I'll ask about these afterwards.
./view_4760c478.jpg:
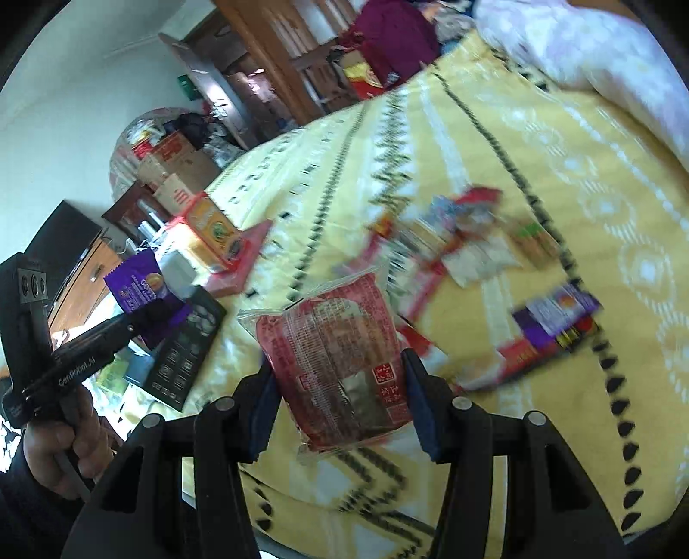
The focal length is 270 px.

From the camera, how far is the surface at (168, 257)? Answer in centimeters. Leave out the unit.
35.2
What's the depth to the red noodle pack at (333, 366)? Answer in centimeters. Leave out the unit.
10.3
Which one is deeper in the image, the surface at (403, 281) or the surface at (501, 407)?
surface at (403, 281)
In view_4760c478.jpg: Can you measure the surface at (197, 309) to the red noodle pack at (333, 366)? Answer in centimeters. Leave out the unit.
33.8
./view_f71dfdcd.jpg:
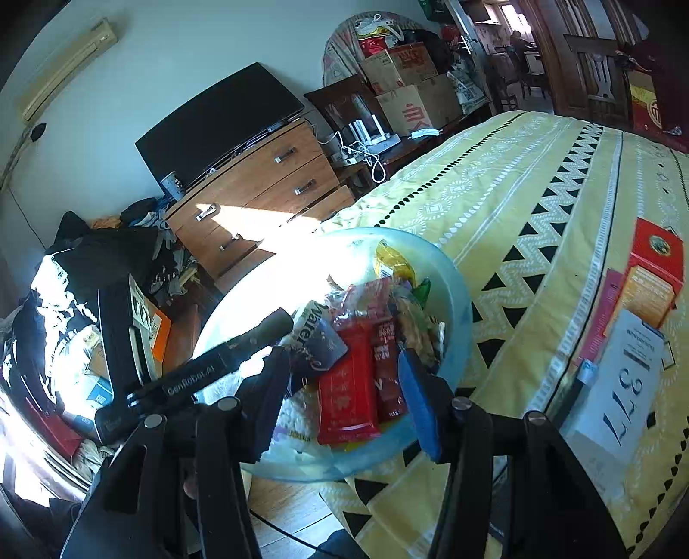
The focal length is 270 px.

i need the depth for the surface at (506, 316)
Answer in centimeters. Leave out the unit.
31.1
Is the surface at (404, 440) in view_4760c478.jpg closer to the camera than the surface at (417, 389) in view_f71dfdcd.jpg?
Nope
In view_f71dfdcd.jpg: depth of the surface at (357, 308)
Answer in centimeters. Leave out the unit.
27.6
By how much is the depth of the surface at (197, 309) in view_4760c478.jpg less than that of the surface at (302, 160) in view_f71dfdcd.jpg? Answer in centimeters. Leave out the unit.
75.2
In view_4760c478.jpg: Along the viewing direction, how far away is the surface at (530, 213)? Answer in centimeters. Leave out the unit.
24.5
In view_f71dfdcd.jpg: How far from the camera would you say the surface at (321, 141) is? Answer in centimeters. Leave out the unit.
127.8
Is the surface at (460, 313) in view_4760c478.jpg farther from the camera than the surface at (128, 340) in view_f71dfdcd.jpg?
Yep
